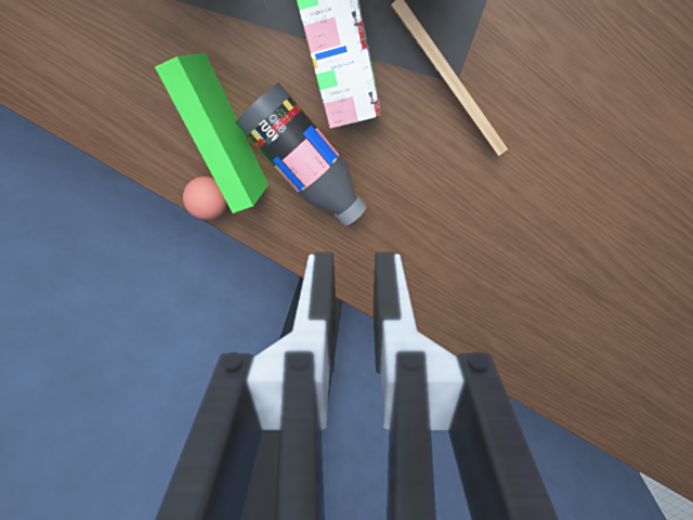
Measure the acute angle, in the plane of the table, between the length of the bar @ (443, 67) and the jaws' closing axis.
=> 50°
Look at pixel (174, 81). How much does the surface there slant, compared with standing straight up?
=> 90°
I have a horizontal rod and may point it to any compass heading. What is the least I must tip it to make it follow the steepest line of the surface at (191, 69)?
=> 90°
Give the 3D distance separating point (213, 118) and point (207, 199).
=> 8cm
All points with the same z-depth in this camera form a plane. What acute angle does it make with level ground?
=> 28°
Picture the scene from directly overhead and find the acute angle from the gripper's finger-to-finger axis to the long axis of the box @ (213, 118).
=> 70°
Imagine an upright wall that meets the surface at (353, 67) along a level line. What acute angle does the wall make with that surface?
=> 90°
